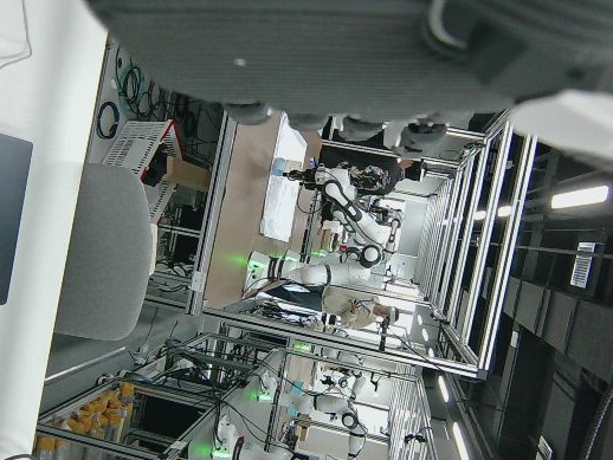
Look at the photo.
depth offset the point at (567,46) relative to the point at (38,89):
-35.0 inches
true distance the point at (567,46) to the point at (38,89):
41.3 inches
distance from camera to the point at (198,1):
3.7 inches
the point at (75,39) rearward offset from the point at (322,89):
35.3 inches
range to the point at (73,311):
46.9 inches
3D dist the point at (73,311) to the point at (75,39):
22.1 inches
